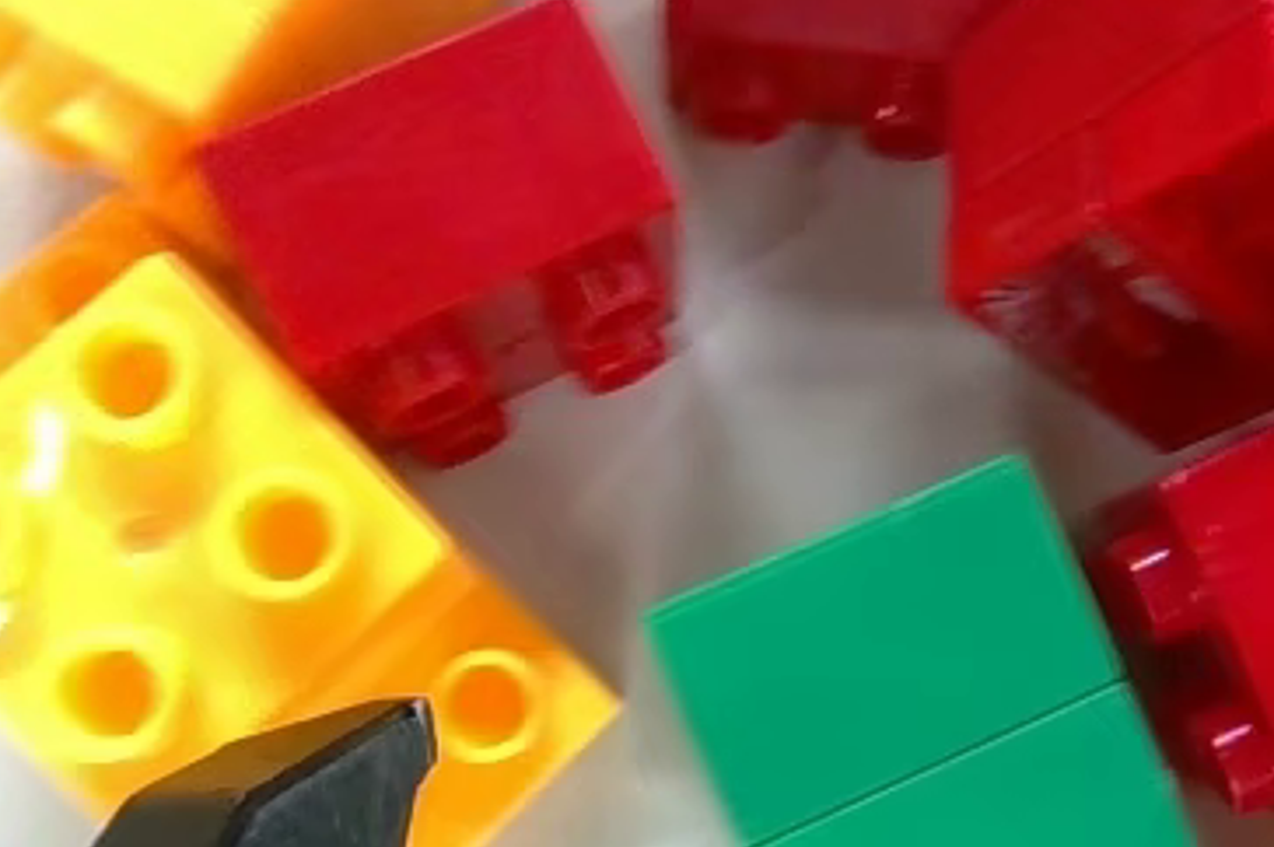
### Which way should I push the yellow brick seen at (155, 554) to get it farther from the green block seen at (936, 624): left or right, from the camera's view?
left

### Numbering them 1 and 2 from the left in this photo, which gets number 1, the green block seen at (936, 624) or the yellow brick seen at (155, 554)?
the yellow brick

